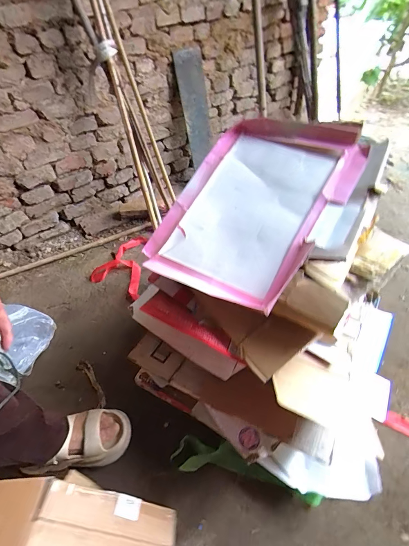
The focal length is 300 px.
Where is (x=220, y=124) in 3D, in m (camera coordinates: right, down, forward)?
(0.077, -0.726, 1.453)

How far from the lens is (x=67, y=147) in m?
1.140

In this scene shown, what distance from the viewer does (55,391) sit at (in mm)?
823

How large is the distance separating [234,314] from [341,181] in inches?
12.17

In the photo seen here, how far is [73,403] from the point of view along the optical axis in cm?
79.4

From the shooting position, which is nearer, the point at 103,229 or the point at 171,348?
the point at 171,348

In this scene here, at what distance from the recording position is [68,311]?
38.46 inches

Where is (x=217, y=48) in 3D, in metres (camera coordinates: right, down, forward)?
(0.060, -1.005, 1.328)

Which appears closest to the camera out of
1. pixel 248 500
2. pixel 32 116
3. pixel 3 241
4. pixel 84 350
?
pixel 248 500

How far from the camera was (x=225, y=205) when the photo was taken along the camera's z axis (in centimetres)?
58.6

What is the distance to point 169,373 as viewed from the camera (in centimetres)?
69.2

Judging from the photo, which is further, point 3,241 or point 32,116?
point 3,241

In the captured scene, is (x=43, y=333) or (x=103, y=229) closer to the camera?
(x=43, y=333)

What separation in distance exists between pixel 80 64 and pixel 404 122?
6.665 feet

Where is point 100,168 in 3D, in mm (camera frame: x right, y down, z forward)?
(-434, -436, 1243)

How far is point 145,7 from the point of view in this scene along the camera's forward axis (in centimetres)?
108.7

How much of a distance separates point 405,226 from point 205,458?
3.734ft

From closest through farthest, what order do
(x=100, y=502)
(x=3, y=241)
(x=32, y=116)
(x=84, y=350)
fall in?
(x=100, y=502) < (x=84, y=350) < (x=32, y=116) < (x=3, y=241)

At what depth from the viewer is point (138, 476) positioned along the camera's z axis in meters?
0.651

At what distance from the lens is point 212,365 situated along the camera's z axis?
636mm

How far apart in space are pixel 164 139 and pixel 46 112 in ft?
1.621

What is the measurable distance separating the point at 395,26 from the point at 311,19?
34.72 inches

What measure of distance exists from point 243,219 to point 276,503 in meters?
0.591
